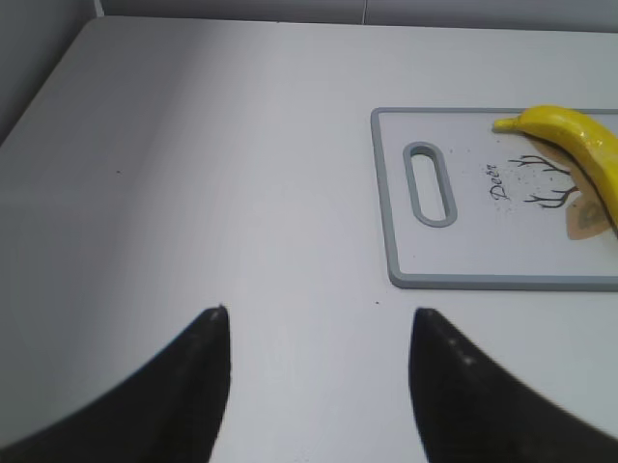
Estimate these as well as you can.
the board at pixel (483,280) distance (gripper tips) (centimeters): 30.2
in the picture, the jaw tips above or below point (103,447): above
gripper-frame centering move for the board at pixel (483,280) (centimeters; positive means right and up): (13.6, -11.1)
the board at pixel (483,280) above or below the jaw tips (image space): above
